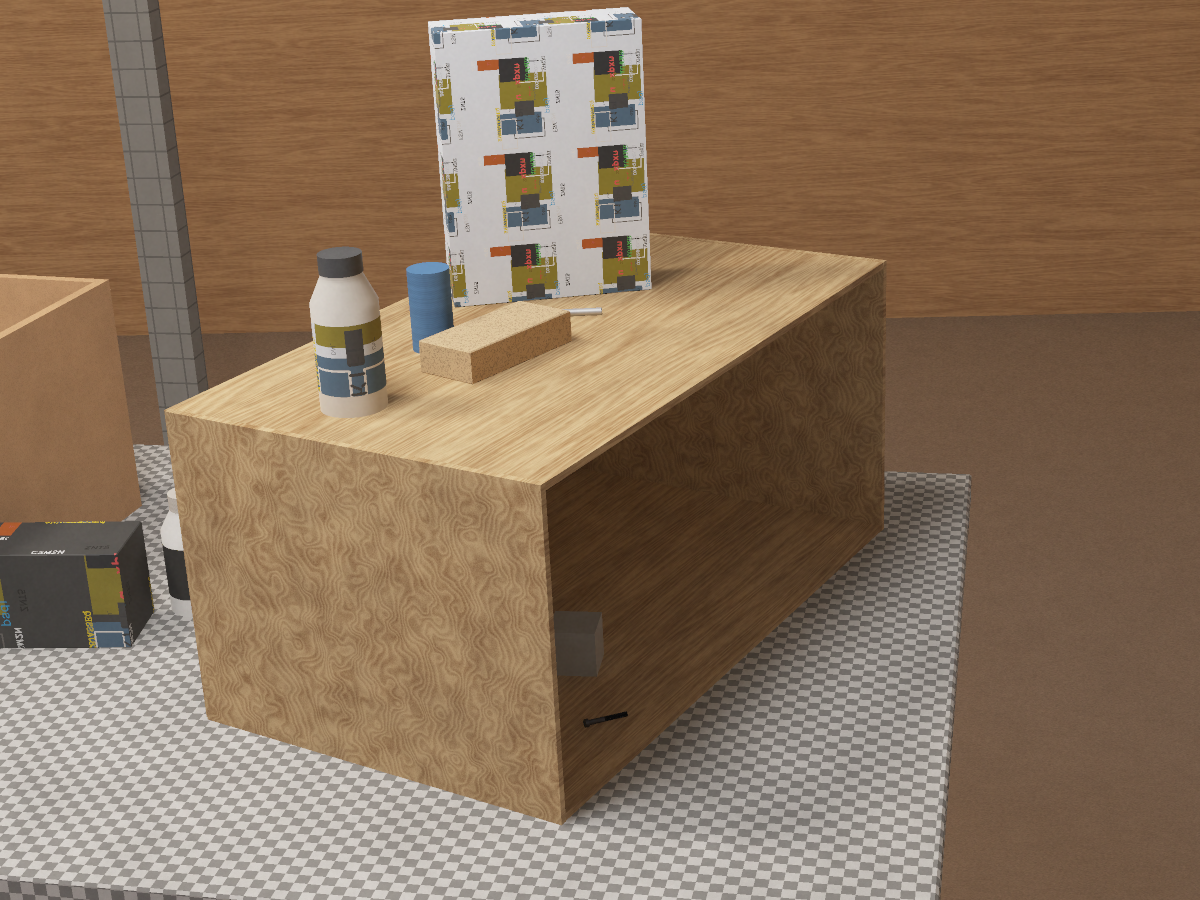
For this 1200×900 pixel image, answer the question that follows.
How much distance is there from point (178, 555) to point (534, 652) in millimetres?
450

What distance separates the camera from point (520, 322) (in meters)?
1.400

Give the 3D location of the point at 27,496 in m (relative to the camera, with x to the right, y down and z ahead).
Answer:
(-0.482, 0.039, 1.626)

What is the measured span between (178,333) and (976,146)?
1.979 meters

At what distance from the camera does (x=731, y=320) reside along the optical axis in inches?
57.46

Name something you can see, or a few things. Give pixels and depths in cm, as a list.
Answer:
- cube (578, 643): 143.2 cm
- bolt (604, 719): 137.3 cm

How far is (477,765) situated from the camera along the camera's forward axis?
1.287 metres

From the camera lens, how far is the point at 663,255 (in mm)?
1632

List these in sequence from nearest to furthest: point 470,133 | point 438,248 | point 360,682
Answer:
point 360,682, point 470,133, point 438,248

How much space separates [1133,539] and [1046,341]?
1.057m

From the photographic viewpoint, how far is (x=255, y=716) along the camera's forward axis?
1.389 metres

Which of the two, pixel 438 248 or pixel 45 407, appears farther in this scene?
pixel 438 248

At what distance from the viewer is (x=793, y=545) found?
164.1 cm

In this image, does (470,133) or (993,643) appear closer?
(470,133)

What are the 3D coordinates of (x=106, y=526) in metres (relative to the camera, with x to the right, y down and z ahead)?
(-0.397, 0.062, 1.553)

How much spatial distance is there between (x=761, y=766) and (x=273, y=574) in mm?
360

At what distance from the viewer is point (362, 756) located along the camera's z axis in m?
1.344

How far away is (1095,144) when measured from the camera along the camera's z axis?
4305 millimetres
